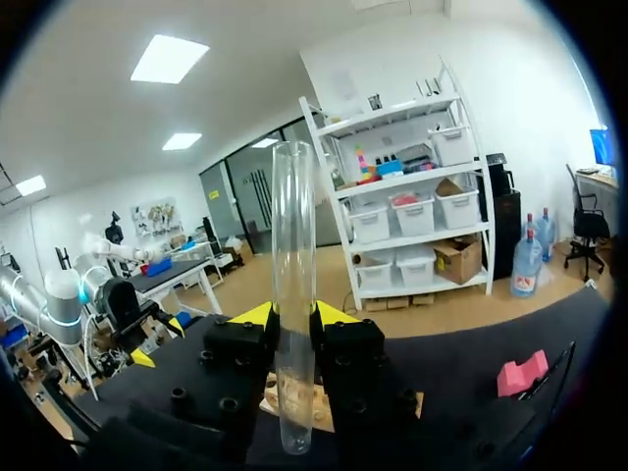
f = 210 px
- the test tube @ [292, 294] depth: 9 centimetres
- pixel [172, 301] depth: 284 centimetres
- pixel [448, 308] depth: 117 centimetres
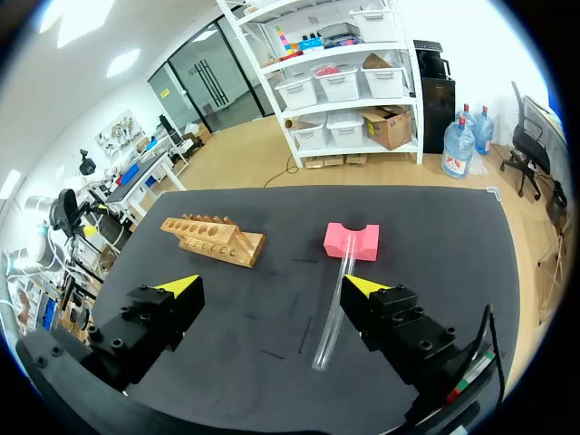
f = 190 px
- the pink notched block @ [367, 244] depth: 24 centimetres
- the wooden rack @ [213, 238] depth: 30 centimetres
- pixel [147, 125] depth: 358 centimetres
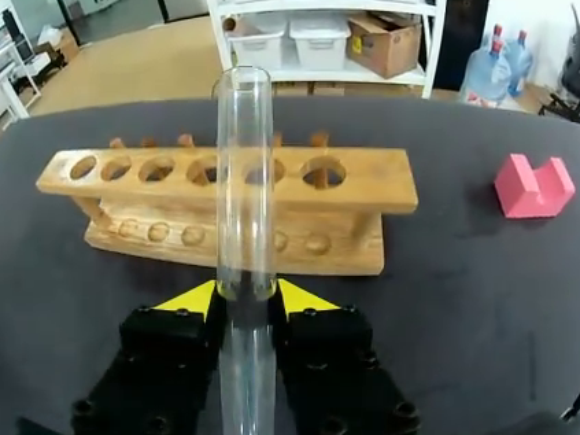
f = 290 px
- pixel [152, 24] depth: 259 centimetres
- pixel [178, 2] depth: 242 centimetres
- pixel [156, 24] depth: 260 centimetres
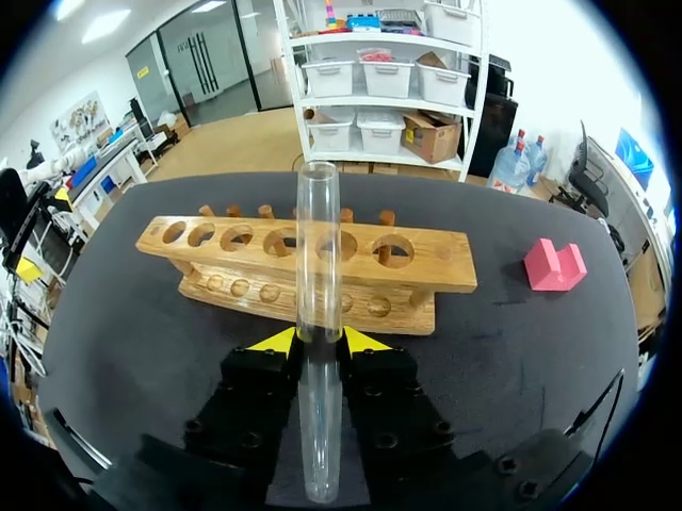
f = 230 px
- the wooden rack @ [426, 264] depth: 10 centimetres
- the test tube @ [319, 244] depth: 10 centimetres
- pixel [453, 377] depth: 13 centimetres
